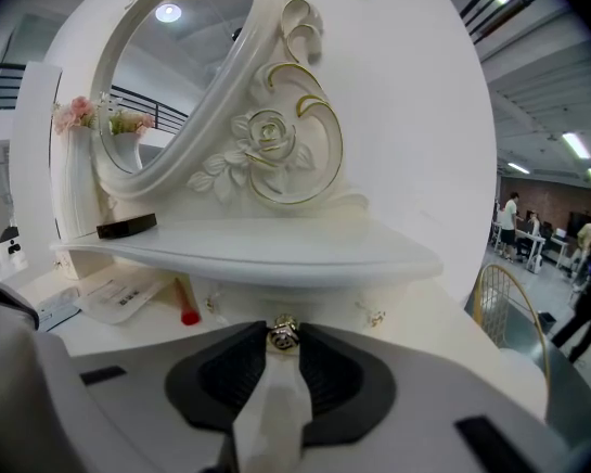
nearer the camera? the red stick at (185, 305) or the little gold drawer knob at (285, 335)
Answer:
the little gold drawer knob
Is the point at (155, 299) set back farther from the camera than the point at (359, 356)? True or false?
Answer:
true
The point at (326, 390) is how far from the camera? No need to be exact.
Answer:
0.07 m
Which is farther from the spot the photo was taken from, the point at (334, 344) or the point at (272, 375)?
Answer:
the point at (272, 375)
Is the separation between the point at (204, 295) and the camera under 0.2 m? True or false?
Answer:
true
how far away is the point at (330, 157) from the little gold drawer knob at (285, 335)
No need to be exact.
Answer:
0.18 m
